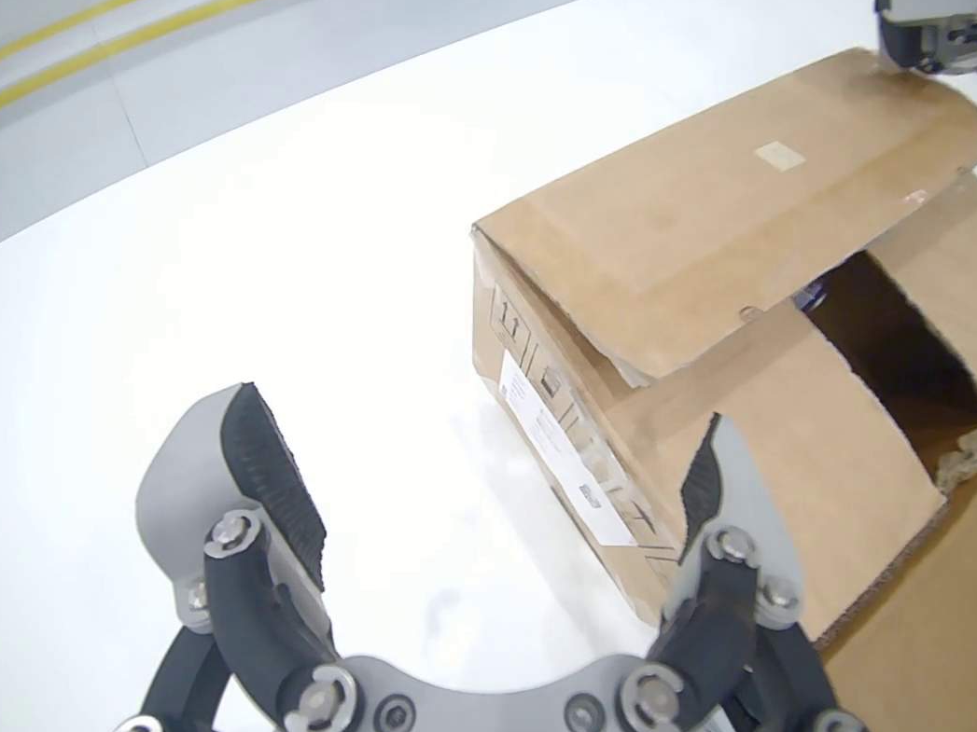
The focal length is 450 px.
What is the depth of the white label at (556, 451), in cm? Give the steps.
Actual size ~ 12.7 cm
Edges: (502, 369), (618, 545)
Size in the image = sqrt((618 - 502)**2 + (545 - 369)**2) = 211 px
Distance from the camera = focal length * actual size / size in the image = 450 * 12.7 / 211 = 27.1 cm
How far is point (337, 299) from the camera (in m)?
0.37
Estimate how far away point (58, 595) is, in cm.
28.7
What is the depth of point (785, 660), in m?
0.07
